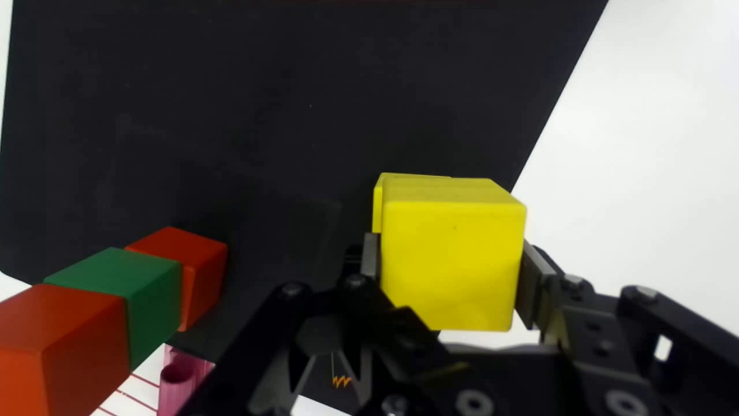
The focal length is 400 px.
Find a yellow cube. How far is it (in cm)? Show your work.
Pixel: (453, 260)
Edge pixels: (380, 250), (520, 258)
Apparent span = sqrt((520 - 380)**2 + (258 - 250)**2) = 140 px
True span ~ 5.1 cm
Distance from the camera = focal length * true span / apparent span = 400 * 5.1 / 140 = 14.6 cm
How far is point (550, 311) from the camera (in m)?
0.116
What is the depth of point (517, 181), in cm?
26.6
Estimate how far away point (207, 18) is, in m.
0.264
